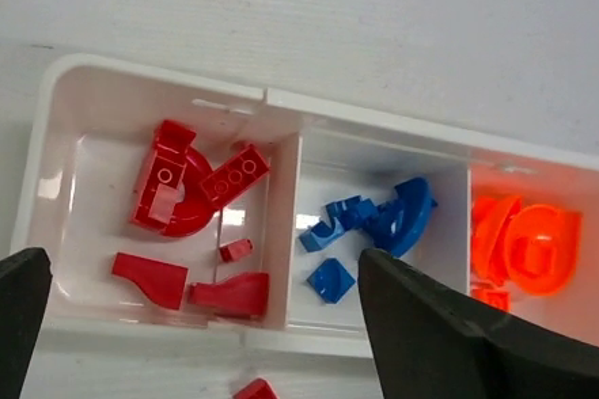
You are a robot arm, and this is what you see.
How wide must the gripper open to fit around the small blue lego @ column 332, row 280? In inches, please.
About 0.7 inches

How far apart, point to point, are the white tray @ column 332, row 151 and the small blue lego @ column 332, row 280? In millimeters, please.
About 62 millimeters

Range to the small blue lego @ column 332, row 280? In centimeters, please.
About 25.5 centimeters

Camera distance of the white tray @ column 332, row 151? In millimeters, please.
About 249 millimeters

